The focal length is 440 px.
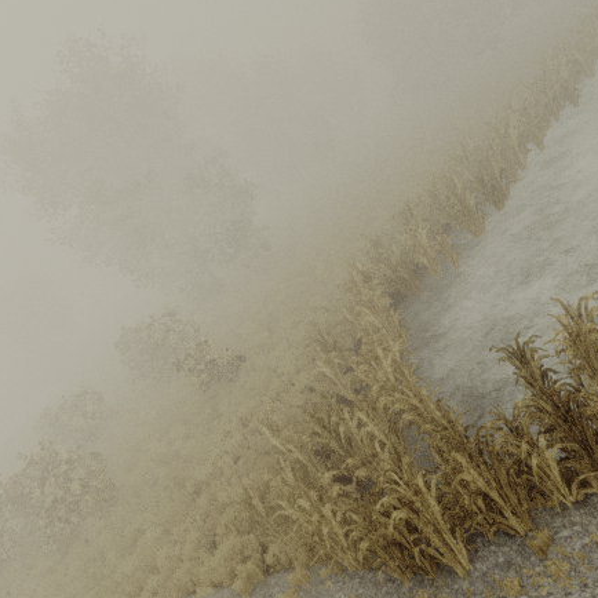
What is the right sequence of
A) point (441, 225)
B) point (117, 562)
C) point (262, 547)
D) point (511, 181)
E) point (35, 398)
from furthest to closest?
point (35, 398), point (441, 225), point (511, 181), point (117, 562), point (262, 547)

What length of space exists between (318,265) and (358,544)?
50.8 feet

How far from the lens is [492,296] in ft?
38.8

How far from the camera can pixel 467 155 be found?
17.6 m

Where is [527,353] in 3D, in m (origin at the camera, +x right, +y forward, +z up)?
(3.62, 7.56, -0.82)

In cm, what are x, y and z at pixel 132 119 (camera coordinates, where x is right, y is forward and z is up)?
(-1006, 2491, 1091)

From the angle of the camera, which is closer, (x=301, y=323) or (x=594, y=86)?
(x=301, y=323)

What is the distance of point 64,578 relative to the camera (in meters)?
11.6

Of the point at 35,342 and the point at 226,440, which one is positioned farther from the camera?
the point at 35,342

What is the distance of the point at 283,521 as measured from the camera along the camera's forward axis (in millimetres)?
8624

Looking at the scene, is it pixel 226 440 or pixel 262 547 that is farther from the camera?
pixel 226 440

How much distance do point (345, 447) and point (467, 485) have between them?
8.42ft

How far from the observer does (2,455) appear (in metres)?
29.7

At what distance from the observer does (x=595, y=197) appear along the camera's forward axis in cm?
1278

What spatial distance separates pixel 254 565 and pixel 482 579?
3.81 meters

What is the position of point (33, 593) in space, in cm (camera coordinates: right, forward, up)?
(-775, 1302, -846)

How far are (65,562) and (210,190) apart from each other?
65.1 feet

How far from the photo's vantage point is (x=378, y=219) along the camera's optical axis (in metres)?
21.7

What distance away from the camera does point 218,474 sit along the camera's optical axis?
12093mm

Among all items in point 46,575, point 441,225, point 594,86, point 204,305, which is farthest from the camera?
point 204,305
